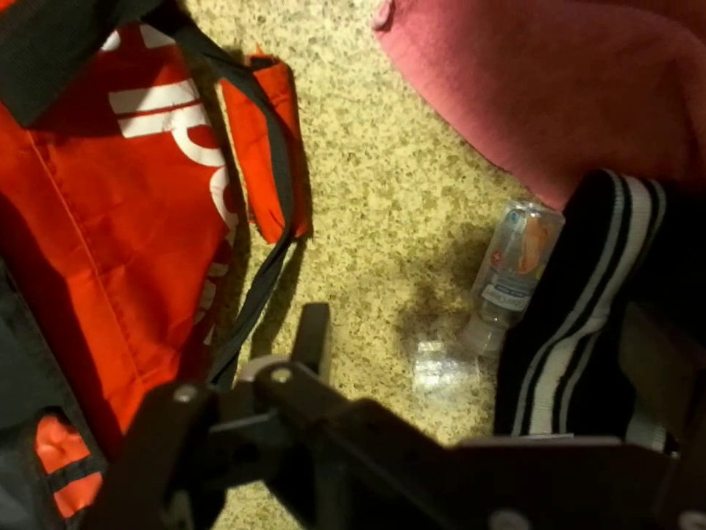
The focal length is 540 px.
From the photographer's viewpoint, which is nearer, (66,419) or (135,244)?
(135,244)

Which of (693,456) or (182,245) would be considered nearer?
(693,456)

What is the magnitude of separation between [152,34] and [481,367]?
279 millimetres

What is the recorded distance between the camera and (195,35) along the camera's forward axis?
0.27 meters

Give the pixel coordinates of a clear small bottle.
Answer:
[510, 269]

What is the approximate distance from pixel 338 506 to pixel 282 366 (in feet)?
0.10

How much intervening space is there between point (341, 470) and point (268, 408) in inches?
0.93

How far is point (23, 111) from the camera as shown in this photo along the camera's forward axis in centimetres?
23.0

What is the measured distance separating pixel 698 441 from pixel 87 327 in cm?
26.9

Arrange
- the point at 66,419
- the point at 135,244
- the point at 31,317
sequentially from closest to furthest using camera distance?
the point at 31,317 → the point at 135,244 → the point at 66,419

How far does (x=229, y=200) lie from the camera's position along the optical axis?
1.088 feet

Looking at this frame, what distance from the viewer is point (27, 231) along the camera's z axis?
238mm

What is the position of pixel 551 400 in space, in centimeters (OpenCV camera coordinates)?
(12.5, 8.6, 33.5)

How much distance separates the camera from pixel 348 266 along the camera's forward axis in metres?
0.36

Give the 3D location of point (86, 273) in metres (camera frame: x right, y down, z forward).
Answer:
(-0.127, 0.004, 0.264)

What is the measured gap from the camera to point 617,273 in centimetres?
28.9

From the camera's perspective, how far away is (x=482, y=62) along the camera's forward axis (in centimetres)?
29.5

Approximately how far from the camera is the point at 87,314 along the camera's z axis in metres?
0.27
